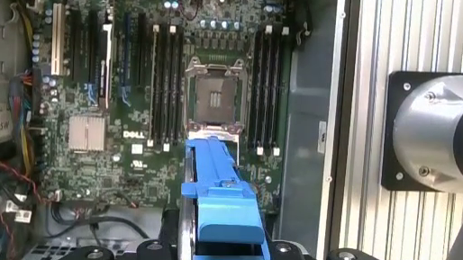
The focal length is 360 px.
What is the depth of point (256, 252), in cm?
10.9
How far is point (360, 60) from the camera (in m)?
0.48
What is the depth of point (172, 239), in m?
0.12
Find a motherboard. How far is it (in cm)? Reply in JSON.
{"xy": [149, 66], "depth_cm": 44.9}
